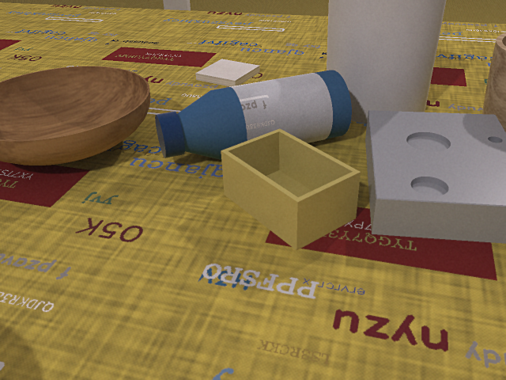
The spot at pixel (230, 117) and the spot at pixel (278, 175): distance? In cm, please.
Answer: ~5 centimeters
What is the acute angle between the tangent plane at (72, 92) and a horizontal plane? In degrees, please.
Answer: ~47 deg
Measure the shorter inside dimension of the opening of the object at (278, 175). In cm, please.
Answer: ~4 centimeters
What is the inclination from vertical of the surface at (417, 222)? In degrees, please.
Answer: ~0 deg
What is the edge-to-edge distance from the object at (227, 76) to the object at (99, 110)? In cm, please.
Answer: ~9 centimeters
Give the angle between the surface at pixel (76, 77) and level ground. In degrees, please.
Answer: ~77 deg
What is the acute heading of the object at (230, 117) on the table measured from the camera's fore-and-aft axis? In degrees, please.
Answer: ~71 deg
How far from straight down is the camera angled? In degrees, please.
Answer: ~57 deg
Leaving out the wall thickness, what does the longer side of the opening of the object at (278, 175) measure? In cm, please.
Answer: ~6 centimeters
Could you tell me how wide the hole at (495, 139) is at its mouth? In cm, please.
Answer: ~1 centimeter
